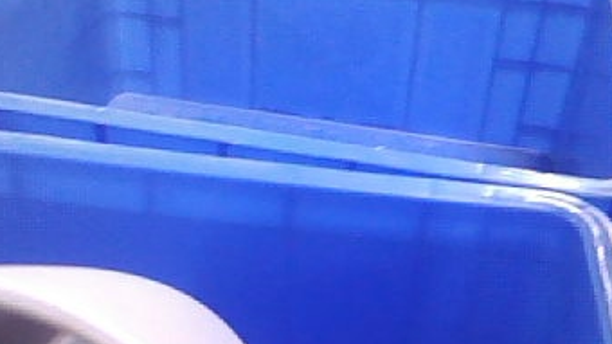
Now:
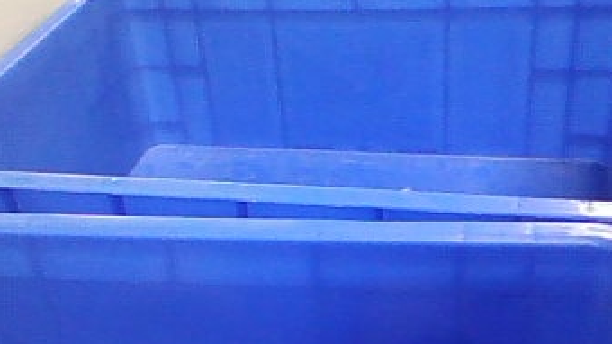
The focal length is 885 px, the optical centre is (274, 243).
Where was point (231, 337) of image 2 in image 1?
[199, 271]
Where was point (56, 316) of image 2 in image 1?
[31, 235]
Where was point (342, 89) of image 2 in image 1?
[314, 57]
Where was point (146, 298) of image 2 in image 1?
[122, 225]
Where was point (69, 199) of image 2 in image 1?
[52, 124]
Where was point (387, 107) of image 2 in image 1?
[355, 79]
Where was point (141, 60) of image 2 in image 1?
[119, 6]
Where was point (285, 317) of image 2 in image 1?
[254, 256]
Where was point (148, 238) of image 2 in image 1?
[132, 167]
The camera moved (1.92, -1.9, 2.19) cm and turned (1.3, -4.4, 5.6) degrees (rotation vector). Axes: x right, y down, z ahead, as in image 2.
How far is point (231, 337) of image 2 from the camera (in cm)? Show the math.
Same point in image 1: (199, 271)
Lens distortion: small
Corrected for the turn = (199, 271) rotated by (-1.3, 4.4, -5.6) degrees = (271, 295)
Parallax in y = 295 - 337 = -42 px
Pixels from centre = 295 - 243 = 52 px
Depth = (focal length · move down - pixels from centre · move ahead) / parallax = (885 · (-1.9) - 52 · 2.19) / (-42) = (-1681.5 - 113.88) / (-42) = -1795.38 / (-42) = 42.7 cm
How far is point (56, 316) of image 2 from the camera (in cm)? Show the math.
Same point in image 1: (31, 235)
Lens distortion: small
Corrected for the turn = (31, 235) rotated by (-1.3, 4.4, -5.6) degrees = (104, 275)
Parallax in x = 104 - 56 = 48 px
Pixels from centre = 104 - 274 = -170 px
Depth = (focal length · move right - pixels from centre · move ahead) / parallax = (885 · 1.92 - (-170) · 2.19) / 48 = (1699.2 - (-372.3)) / 48 = 2071.5 / 48 = 43.2 cm
